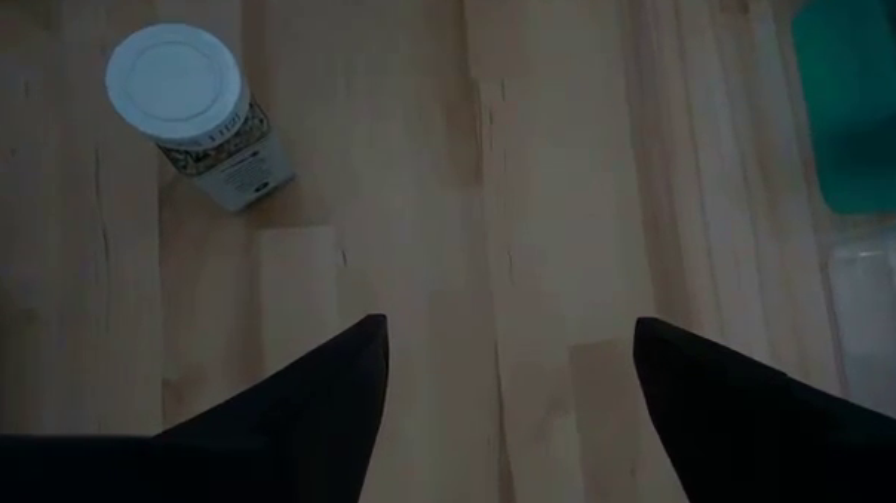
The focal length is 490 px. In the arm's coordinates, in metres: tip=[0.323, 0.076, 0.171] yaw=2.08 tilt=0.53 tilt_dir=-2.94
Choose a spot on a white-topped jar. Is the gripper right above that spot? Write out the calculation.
White-topped jar: at (178, 88)
Where the gripper would land: (436, 327)
Error right in the image ≈ -0.106 m
Error up in the image ≈ 0.085 m
Image right, in the arm's axes = (cos(yaw), sin(yaw)) = (cos(2.08), sin(2.08)) = (-0.487, 0.873)
Image up, in the arm's axes = (-sin(yaw), cos(yaw)) = (-0.873, -0.487)
Move = error right × image right + error up × image up = -0.106 × (-0.487, 0.873) + 0.085 × (-0.873, -0.487) = (-0.023, -0.134) m
Goal = tip + move = (0.323, 0.076) + (-0.023, -0.134) = (0.300, -0.058) m
Distance to move = √((-0.023)² + (-0.134)²) = 0.136 m
Lined up (within 0.02 m)? 0.136 ≥ 0.02, so no
